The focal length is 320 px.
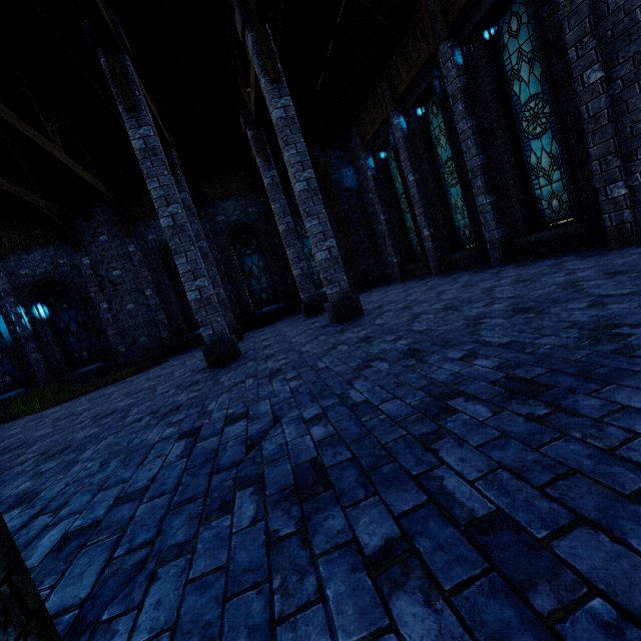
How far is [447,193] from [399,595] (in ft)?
37.1

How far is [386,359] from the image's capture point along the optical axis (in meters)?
3.67

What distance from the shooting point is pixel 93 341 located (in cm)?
1386

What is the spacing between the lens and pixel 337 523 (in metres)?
1.46

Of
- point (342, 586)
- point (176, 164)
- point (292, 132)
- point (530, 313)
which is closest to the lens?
point (342, 586)

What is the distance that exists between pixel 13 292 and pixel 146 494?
15299mm

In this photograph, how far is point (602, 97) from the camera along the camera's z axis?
5344mm

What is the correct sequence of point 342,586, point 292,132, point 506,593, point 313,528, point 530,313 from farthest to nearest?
point 292,132
point 530,313
point 313,528
point 342,586
point 506,593

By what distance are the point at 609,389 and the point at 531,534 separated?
116cm

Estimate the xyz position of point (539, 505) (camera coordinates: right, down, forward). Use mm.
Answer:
(838, 707, 1227)

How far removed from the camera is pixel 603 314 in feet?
9.48

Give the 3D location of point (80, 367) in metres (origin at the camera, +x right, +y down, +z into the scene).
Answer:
(-10.33, 2.01, 13.80)

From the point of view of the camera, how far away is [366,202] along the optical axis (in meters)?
15.3

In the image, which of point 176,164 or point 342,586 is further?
point 176,164

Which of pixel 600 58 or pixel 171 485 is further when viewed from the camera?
pixel 600 58

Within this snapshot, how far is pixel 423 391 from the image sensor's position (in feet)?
8.32

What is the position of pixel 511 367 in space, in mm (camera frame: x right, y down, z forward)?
(1462, 357, 2455)

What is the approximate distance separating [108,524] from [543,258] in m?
8.75

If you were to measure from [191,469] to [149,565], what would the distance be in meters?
0.96

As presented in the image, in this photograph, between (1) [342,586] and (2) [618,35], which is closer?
(1) [342,586]

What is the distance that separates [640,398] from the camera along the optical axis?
64.6 inches

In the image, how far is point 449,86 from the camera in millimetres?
8273

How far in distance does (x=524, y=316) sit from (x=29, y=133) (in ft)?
37.3
